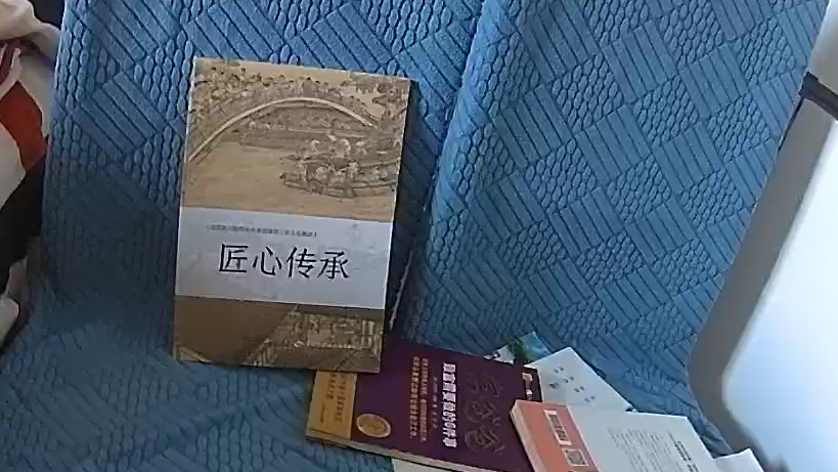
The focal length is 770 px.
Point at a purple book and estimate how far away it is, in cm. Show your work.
Pixel: (432, 404)
Endpoints: (315, 382), (512, 422)
Size in pixels = √((512 − 315)² + (422 − 382)²) = 201 px
Physical size ≈ 18.7 cm
Distance from the camera = focal length × physical size / size in pixels = 770 × 18.7 / 201 = 71.6 cm
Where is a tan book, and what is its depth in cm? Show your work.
Pixel: (290, 178)
Endpoints: (272, 365), (302, 67)
Size in pixels = √((302 − 272)² + (365 − 67)²) = 300 px
Physical size ≈ 26.8 cm
Distance from the camera = focal length × physical size / size in pixels = 770 × 26.8 / 300 = 68.8 cm
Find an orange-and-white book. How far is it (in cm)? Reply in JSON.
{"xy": [608, 469], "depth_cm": 69.3}
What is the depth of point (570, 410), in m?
0.747
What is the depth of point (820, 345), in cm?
77.4
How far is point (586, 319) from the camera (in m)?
0.787
